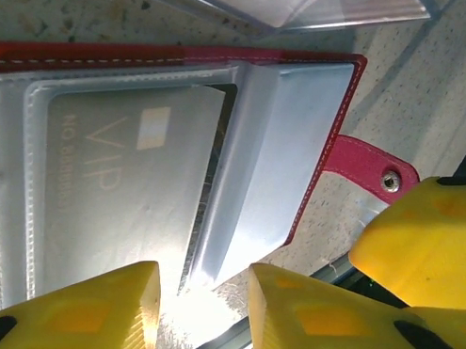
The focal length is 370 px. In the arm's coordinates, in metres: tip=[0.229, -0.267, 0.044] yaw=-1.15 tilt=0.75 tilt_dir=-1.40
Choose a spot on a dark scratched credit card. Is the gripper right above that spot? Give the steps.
Dark scratched credit card: at (128, 151)
Spot straight below the gripper: (149, 227)
Gap right in the picture ≈ -0.002 m
Gap up in the picture ≈ 0.029 m
Picture right, in the arm's axes = (cos(yaw), sin(yaw)) = (cos(-1.15), sin(-1.15)) = (0.408, -0.913)
Picture up, in the arm's axes = (-sin(yaw), cos(yaw)) = (0.913, 0.408)
Move = gap right × picture right + gap up × picture up = -0.002 × (0.408, -0.913) + 0.029 × (0.913, 0.408) = (0.026, 0.014) m
Target = tip + move = (0.229, -0.267) + (0.026, 0.014) = (0.255, -0.253) m
Length of the move = √(0.026² + 0.014²) = 0.030 m
Lined up (within 0.02 m)? 0.030 ≥ 0.02, so no
